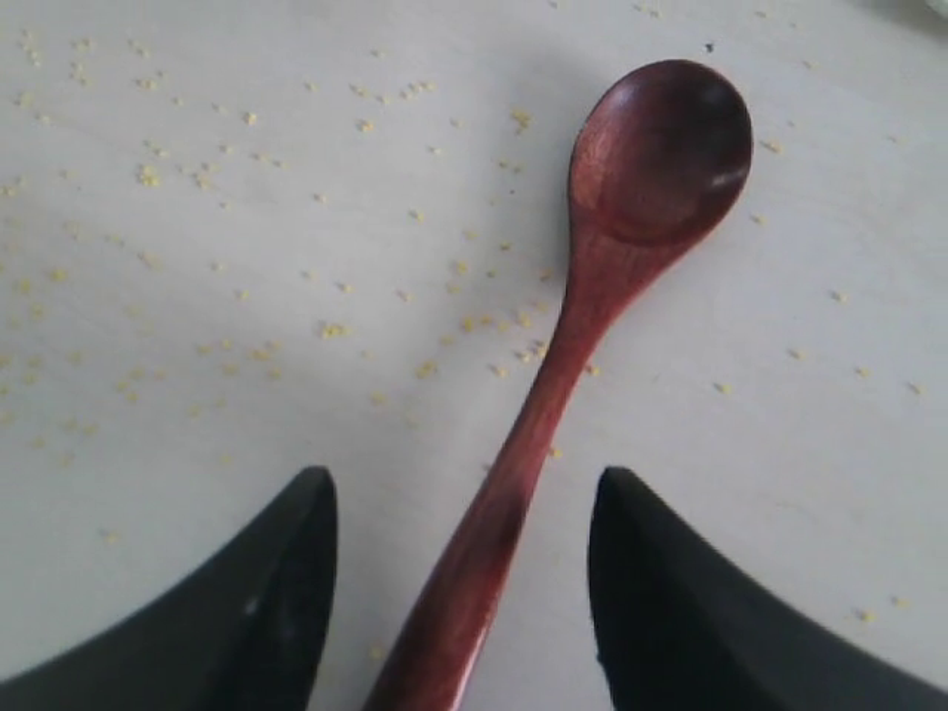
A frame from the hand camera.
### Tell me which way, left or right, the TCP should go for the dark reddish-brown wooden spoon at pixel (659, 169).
For the dark reddish-brown wooden spoon at pixel (659, 169), it's right.

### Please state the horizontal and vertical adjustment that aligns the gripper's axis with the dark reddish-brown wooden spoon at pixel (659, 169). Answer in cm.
The in-plane displacement from the gripper axis to the dark reddish-brown wooden spoon at pixel (659, 169) amounts to 4.6cm right and 4.6cm up.

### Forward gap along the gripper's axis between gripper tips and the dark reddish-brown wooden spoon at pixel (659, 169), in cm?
Something like 7.5cm.

